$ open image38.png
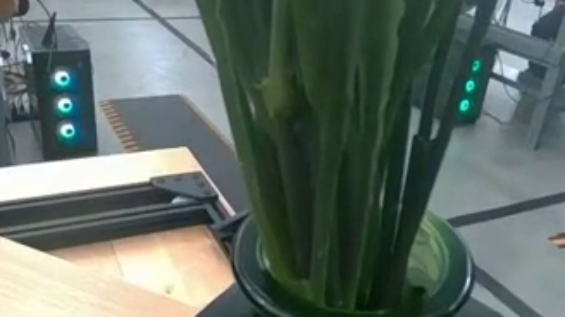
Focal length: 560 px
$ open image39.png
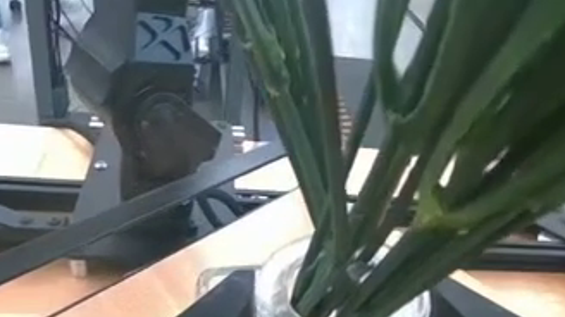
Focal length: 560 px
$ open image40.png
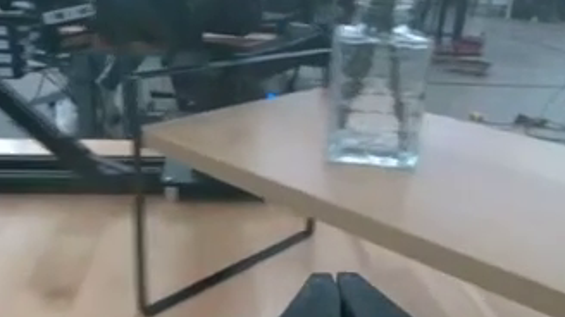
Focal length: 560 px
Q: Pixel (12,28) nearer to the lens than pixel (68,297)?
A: no
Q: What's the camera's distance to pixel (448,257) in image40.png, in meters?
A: The distance from the camera to pixel (448,257) in image40.png comes out to 0.23 m.
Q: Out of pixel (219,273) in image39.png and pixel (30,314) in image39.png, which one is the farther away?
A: Of pixel (219,273) in image39.png and pixel (30,314) in image39.png, the one with the larger depth is pixel (30,314) in image39.png.
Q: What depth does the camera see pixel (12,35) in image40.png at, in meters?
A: The distance between the lens and pixel (12,35) in image40.png is 1.85 m.
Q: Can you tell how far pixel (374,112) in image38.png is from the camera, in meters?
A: From the lens, pixel (374,112) in image38.png is about 0.07 m away.
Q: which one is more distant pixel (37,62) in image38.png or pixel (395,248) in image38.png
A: Of pixel (37,62) in image38.png and pixel (395,248) in image38.png, the one with the larger depth is pixel (37,62) in image38.png.
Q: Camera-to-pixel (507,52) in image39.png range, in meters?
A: As far as I can tell, pixel (507,52) in image39.png is 0.06 m from the camera.
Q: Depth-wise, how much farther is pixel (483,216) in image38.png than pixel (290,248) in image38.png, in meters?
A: The distance from the camera to pixel (483,216) in image38.png exceeds that to pixel (290,248) in image38.png by 2.24 m.
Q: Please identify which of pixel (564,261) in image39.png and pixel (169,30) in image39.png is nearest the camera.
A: Weighing pixel (564,261) in image39.png against pixel (169,30) in image39.png for camera distance, the nearer is pixel (169,30) in image39.png.
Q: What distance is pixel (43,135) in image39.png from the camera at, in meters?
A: The distance from the camera to pixel (43,135) in image39.png comes out to 0.54 m.
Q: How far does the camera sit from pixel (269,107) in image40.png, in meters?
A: Pixel (269,107) in image40.png is at a depth of 0.42 m.
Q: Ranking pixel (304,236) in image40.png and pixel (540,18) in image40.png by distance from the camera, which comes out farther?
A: Between pixel (304,236) in image40.png and pixel (540,18) in image40.png, the object deeper in the scene is pixel (540,18) in image40.png.
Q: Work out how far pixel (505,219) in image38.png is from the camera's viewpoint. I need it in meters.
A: Seen from the camera, pixel (505,219) in image38.png lies at a depth of 2.30 m.
